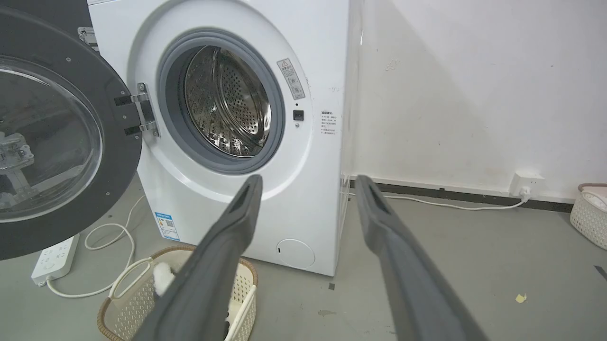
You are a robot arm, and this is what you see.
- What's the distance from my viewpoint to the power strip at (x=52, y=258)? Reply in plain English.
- The distance from the camera to the power strip at (x=52, y=258) is 73.4 cm.
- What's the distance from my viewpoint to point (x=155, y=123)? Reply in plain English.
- The distance from the camera to point (x=155, y=123) is 61.9 cm.
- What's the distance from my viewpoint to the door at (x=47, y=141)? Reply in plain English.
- The distance from the camera to the door at (x=47, y=141) is 42.1 cm.
